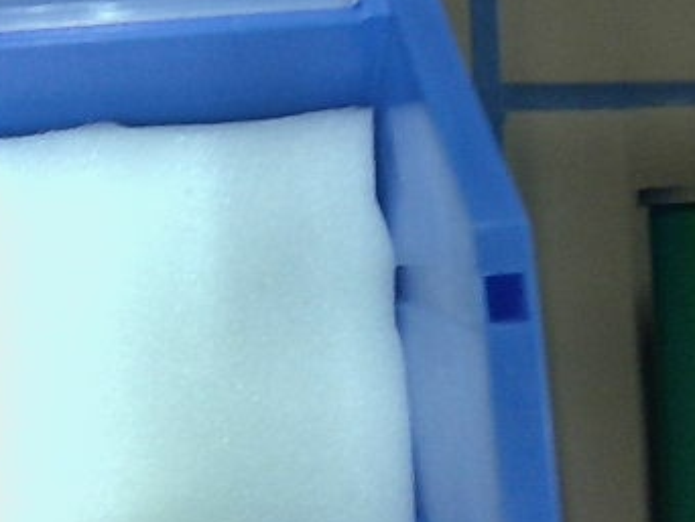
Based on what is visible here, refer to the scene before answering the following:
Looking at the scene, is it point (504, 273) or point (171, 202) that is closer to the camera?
point (504, 273)

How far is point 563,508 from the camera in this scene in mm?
336

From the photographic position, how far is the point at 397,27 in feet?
0.834

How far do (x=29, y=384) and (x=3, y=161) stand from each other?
0.229 feet

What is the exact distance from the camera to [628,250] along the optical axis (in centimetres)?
33.8

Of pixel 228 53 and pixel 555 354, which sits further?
pixel 555 354

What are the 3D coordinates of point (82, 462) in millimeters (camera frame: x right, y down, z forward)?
(-82, 62, 285)

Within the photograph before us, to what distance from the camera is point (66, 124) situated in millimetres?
293

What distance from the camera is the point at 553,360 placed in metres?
0.335

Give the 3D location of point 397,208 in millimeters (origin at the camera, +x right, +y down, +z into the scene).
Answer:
(14, -16, 278)

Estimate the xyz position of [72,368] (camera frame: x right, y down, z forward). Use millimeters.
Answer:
(-85, 33, 285)

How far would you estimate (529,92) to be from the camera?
1.099 feet

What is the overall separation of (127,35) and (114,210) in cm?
5.6

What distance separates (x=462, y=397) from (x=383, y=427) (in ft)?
0.247

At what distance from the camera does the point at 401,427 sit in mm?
291

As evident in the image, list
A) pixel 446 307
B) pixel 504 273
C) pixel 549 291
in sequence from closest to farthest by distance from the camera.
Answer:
pixel 504 273 → pixel 446 307 → pixel 549 291

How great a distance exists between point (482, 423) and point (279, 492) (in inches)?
4.23

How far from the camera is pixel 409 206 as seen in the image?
257mm

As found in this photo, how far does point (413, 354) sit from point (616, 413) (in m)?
0.100

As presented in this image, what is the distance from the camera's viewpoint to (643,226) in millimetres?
278

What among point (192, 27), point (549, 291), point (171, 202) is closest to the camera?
point (192, 27)

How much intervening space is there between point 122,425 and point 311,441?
5.8 centimetres

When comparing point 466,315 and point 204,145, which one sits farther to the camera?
point 204,145
